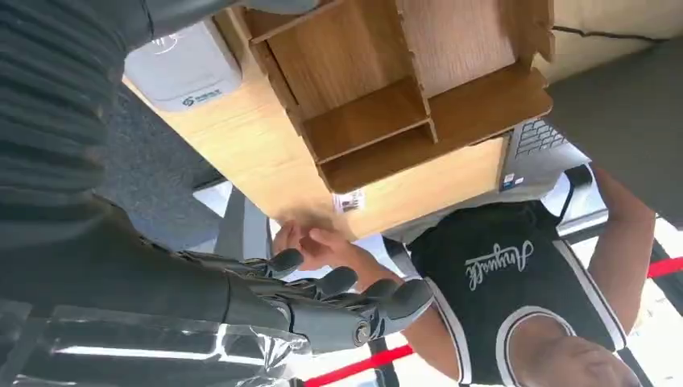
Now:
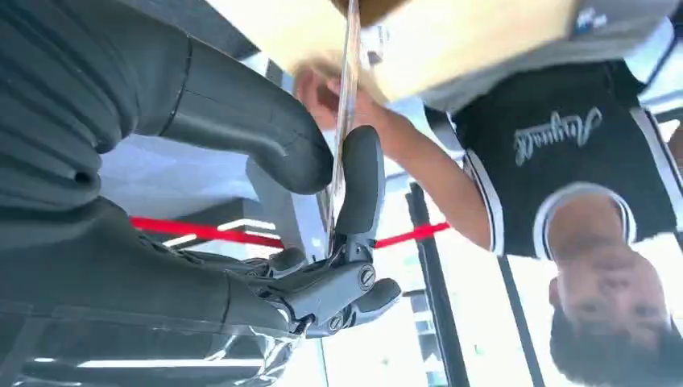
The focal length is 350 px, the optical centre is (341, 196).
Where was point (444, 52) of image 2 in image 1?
[404, 200]
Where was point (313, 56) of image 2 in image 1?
[298, 202]
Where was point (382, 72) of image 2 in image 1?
[353, 216]
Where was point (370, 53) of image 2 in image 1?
[345, 203]
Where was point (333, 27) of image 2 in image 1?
[315, 183]
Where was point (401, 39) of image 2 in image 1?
[369, 192]
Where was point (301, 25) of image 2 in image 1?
[289, 182]
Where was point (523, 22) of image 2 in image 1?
[463, 180]
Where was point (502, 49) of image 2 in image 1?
[448, 198]
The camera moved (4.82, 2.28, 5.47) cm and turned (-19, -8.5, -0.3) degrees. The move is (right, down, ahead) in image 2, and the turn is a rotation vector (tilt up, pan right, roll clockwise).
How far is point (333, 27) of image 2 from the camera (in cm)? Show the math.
Match in image 1: (315, 183)
Lens distortion: small
Without the rotation = (315, 183) rotated by (19, 8.5, 0.3) degrees = (368, 61)
Shift in x = 368 - 333 = 35 px
Pixels from centre = 368 - 341 = 27 px
Depth = (focal length * move right - pixels from centre * move ahead) / shift = (350 * 4.82 - 27 * 5.47) / 35 = (1687 - 147.69) / 35 = 1539.31 / 35 = 44.0 cm
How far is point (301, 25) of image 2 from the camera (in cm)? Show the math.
Match in image 1: (289, 182)
Lens distortion: small
Without the rotation = (289, 182) rotated by (19, 8.5, 0.3) degrees = (340, 60)
Shift in x = 340 - 301 = 39 px
Pixels from centre = 340 - 341 = -1 px
Depth = (focal length * move right - pixels from centre * move ahead) / shift = (350 * 4.82 - (-1) * 5.47) / 39 = (1687 - (-5.47)) / 39 = 1692.47 / 39 = 43.4 cm
